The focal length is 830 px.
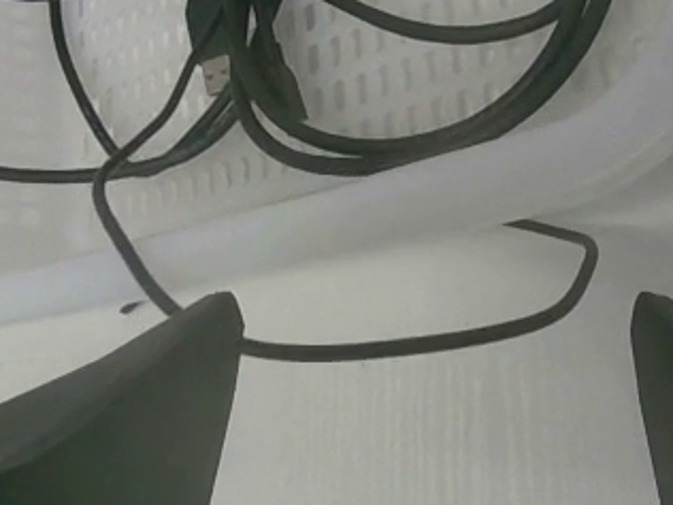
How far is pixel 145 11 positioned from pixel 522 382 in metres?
0.23

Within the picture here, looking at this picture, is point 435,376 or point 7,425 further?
point 435,376

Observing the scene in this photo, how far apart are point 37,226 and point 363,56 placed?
178mm

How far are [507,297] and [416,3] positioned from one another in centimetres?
9.9

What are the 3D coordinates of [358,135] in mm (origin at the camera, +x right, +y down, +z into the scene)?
(8, -39, 278)

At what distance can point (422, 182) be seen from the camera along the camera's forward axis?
14.6 centimetres

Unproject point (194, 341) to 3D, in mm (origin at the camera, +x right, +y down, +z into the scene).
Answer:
(-22, 14, 132)

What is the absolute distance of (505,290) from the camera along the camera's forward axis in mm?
248

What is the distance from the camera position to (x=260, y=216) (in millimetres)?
171

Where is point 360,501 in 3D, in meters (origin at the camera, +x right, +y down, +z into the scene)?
(0.009, 0.082, 0.277)

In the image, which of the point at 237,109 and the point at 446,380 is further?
the point at 237,109

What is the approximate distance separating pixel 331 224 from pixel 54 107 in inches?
10.52

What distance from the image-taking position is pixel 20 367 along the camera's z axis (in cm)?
41.4

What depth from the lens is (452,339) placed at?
25.9cm

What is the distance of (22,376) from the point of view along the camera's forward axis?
412mm

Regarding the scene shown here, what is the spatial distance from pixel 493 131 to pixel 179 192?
152 millimetres

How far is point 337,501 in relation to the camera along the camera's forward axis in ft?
0.93

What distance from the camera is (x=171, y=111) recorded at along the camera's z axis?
1.105 ft

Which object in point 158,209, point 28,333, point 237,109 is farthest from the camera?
point 28,333

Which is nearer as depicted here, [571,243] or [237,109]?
[571,243]

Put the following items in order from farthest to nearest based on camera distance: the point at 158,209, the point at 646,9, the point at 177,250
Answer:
1. the point at 158,209
2. the point at 646,9
3. the point at 177,250

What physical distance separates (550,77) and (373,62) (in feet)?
0.24

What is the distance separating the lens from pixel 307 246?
0.539 ft
